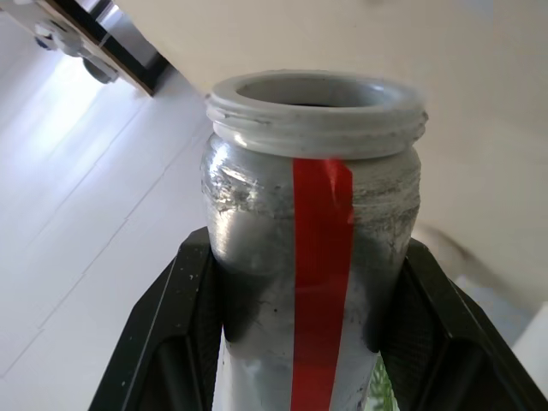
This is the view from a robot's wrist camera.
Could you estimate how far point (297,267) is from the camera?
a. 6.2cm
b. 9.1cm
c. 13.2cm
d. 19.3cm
a
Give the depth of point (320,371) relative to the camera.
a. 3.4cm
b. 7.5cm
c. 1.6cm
b
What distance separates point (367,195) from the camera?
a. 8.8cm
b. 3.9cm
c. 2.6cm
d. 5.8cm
d
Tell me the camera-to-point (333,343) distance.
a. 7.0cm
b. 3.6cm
a
